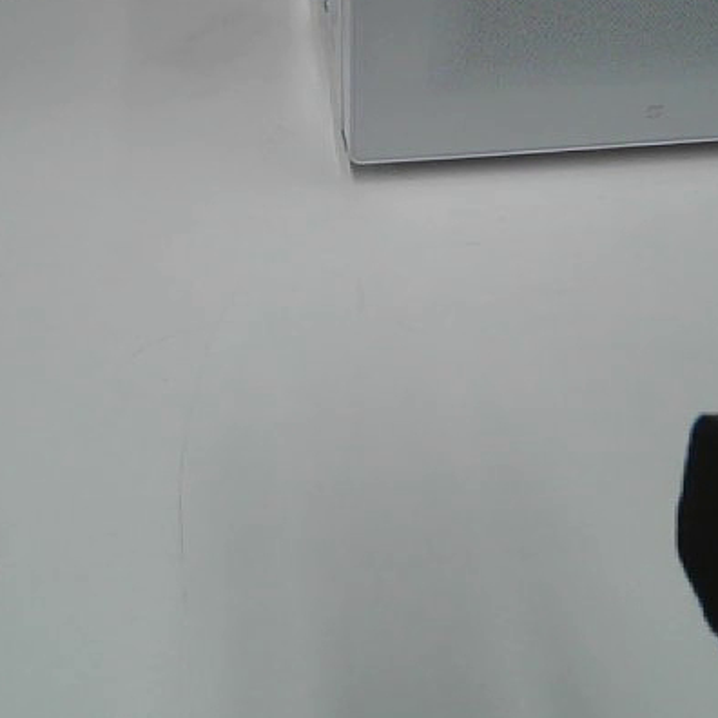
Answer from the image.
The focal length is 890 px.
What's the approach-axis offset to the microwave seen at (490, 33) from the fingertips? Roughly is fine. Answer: 37 cm
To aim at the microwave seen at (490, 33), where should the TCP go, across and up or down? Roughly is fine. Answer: right by 9 cm, then up by 4 cm
